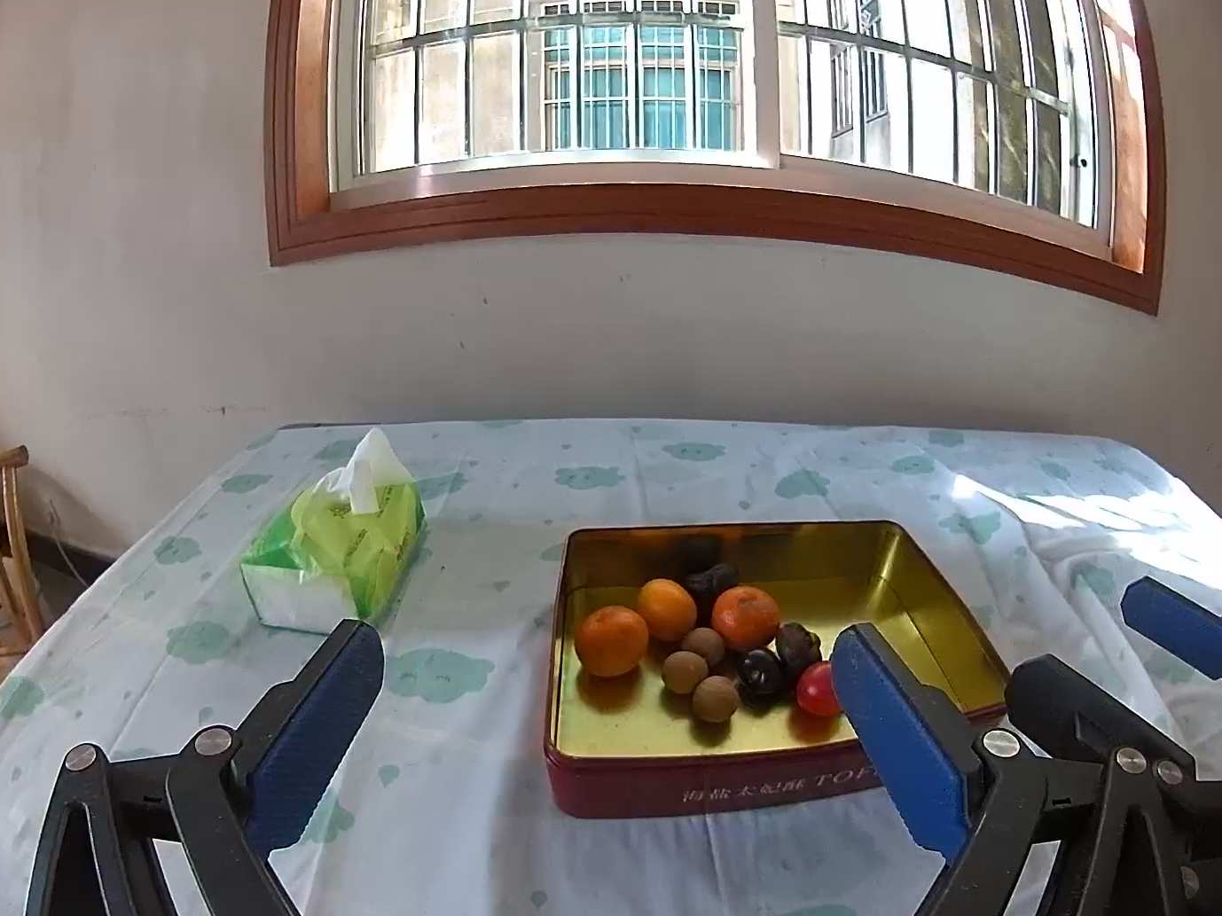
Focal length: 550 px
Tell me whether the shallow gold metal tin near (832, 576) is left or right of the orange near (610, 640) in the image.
Right
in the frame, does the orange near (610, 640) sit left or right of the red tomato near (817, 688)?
Left
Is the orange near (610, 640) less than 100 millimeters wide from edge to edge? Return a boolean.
True
